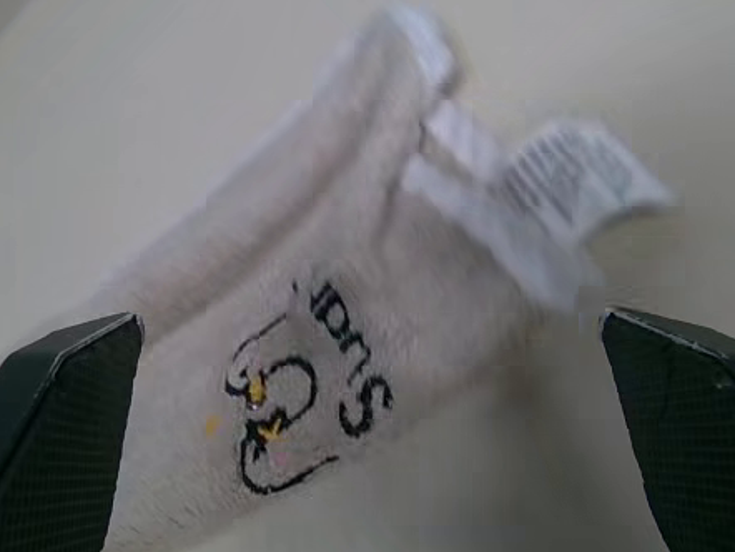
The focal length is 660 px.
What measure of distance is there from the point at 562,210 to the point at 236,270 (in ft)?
0.296

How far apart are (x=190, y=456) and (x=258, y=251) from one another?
0.187ft

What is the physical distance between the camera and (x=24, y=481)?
59 mm

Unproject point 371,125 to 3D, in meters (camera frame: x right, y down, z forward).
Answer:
(0.001, -0.038, 0.169)

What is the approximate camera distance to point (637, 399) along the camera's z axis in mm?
94

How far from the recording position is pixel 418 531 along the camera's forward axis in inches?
5.02

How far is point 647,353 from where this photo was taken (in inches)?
3.59

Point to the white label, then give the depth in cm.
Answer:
[561,180], 13.6 cm

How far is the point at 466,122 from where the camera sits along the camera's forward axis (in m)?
0.155

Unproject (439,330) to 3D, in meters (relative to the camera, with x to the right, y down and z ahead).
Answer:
(0.014, 0.011, 0.134)

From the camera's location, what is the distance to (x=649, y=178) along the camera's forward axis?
0.128m

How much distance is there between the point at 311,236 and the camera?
0.167 m

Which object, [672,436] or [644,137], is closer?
[672,436]

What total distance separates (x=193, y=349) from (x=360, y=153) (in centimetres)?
7.1

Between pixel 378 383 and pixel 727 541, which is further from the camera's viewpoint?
pixel 378 383

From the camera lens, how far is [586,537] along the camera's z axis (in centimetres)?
10.5

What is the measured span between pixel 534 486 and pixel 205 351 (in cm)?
9.7

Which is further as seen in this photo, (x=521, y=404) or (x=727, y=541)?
(x=521, y=404)
